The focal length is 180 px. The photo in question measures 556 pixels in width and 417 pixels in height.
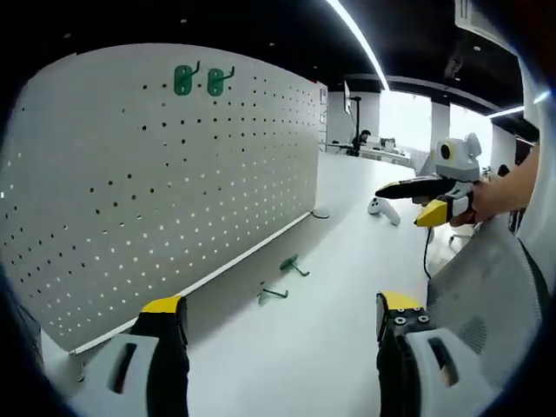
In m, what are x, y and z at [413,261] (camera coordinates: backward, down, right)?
(-0.320, 0.109, 0.298)

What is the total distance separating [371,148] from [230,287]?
12.741 ft

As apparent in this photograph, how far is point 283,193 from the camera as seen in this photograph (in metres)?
0.408

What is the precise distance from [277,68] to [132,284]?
1.438 feet

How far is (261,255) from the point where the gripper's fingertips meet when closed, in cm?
24.4

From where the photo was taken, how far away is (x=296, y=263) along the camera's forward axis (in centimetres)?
34.3

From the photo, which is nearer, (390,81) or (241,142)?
(241,142)

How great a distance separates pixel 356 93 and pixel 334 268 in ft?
19.093

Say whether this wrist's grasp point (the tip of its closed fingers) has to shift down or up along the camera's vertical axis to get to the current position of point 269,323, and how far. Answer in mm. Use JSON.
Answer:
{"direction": "down", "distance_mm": 105}

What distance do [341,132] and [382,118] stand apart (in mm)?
1391

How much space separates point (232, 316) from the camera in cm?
22.9

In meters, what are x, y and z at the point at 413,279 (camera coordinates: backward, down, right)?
(-0.273, 0.132, 0.260)

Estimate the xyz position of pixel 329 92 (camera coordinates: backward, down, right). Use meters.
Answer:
(-4.319, -3.421, 1.410)

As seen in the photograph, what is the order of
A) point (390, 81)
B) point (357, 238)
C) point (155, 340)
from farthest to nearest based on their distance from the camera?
point (390, 81) → point (357, 238) → point (155, 340)

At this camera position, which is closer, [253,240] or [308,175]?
[253,240]

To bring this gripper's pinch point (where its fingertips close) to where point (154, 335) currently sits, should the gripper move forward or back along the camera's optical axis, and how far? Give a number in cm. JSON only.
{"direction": "back", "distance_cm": 7.1}

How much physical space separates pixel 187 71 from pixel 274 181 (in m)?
0.263

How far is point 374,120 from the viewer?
14.128 feet

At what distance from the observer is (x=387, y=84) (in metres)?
3.323

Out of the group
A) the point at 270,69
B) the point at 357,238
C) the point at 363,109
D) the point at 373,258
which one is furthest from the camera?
the point at 363,109

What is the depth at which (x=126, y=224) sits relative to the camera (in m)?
0.163

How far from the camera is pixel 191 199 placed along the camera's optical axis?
0.235 meters

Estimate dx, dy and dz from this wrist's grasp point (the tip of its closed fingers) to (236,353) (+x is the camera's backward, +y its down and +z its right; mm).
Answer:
(-52, 127, -52)

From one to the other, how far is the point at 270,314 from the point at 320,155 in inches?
65.84

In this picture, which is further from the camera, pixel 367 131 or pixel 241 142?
pixel 367 131

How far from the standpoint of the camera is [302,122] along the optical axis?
0.390m

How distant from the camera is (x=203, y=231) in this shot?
265mm
